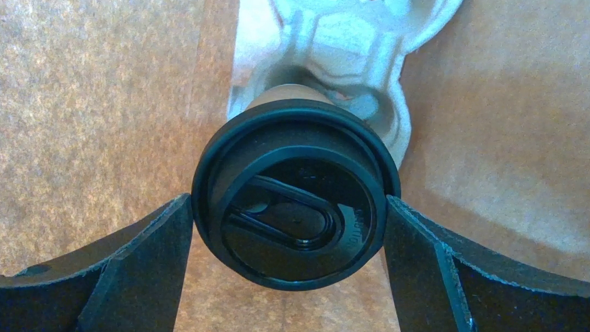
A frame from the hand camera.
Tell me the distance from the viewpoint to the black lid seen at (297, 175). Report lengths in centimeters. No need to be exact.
Along the camera's viewing axis, the black lid seen at (297, 175) is 13 centimeters out.

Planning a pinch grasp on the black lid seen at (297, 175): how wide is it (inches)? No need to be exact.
From the image, the width of the black lid seen at (297, 175) is estimated at 3 inches.

